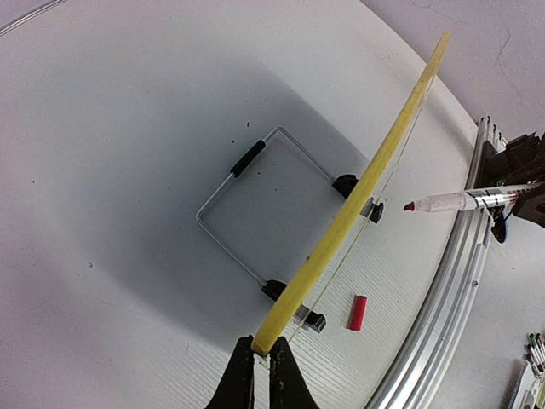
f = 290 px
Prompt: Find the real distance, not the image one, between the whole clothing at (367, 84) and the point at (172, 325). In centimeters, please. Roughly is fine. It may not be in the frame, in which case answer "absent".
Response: absent

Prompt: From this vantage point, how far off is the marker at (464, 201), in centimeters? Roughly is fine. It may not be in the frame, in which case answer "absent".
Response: about 12cm

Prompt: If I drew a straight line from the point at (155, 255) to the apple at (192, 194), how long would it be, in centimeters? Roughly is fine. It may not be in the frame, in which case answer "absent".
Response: absent

